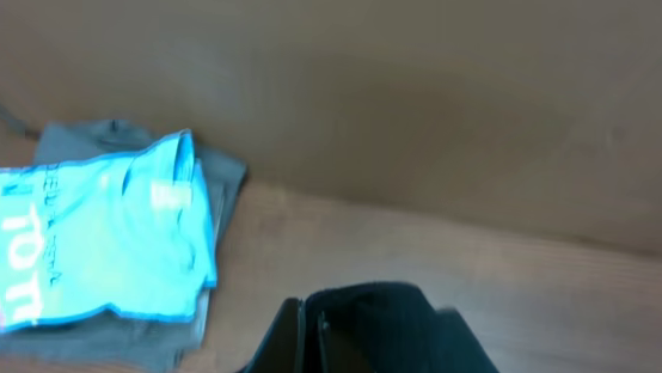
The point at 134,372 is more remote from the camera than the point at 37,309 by 7.6 cm.
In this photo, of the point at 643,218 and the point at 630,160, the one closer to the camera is the point at 630,160.
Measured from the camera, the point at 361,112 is 41.6 cm away.
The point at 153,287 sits 39.5 cm from the camera.
